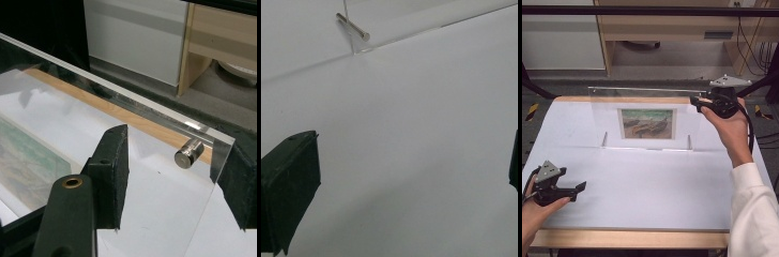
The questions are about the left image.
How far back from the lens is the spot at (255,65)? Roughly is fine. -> Around 4 ft.
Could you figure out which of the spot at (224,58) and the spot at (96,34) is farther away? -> The spot at (96,34).
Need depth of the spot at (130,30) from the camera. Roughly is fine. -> Around 5 ft.
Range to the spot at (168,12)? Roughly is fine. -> Around 4 ft.
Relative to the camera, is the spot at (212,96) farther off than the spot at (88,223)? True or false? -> True.
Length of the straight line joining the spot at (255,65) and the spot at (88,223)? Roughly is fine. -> Around 4 ft.
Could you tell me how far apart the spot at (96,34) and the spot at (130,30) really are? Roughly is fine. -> Around 1 ft.
